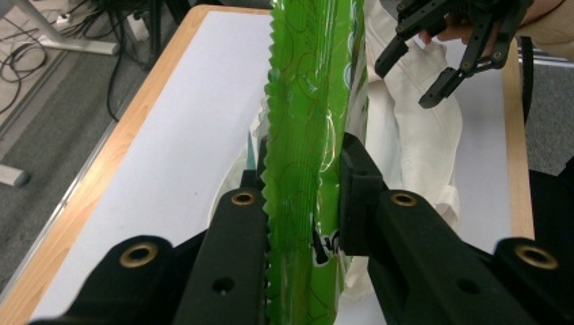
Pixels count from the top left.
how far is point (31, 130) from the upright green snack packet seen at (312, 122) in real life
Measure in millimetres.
1726
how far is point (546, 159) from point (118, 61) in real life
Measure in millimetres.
1891
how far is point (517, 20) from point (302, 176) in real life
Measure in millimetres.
265
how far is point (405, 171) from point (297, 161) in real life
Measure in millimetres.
280
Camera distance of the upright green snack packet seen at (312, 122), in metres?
0.084
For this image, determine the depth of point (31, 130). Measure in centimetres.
133.8
